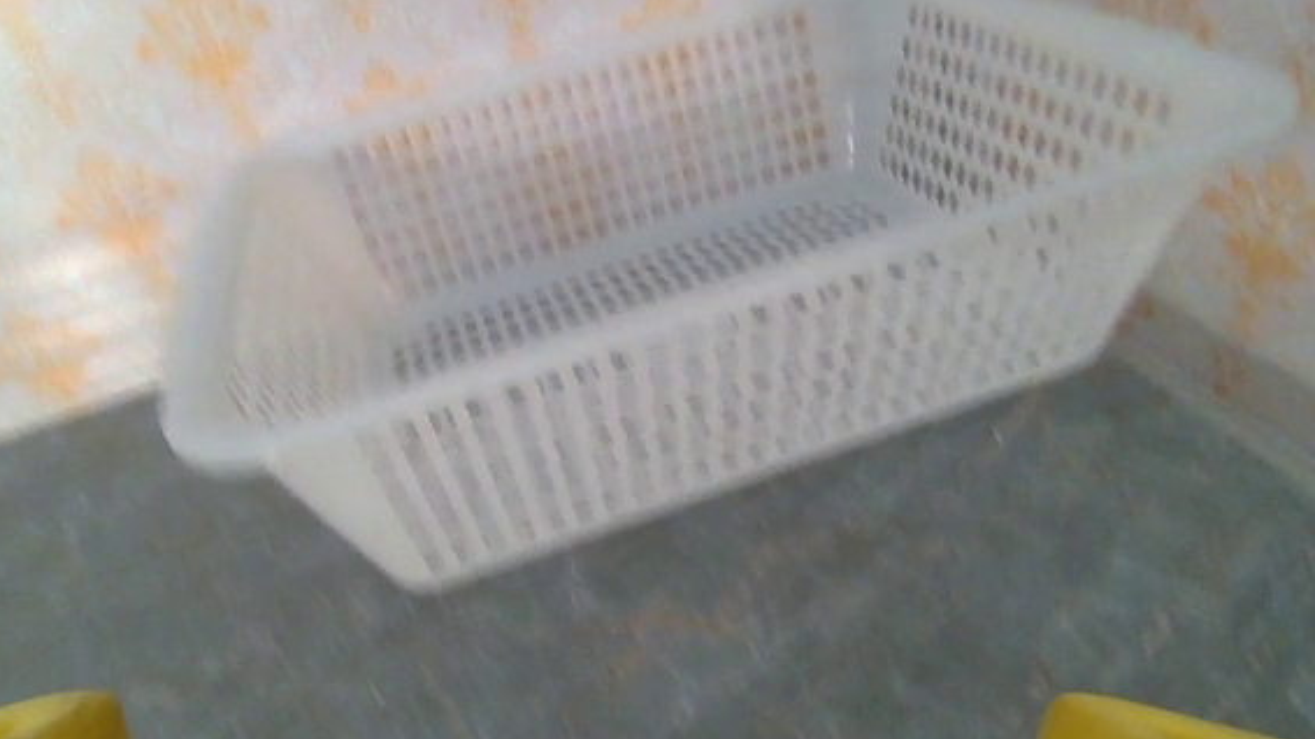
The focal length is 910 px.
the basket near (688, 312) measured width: 34.1 cm
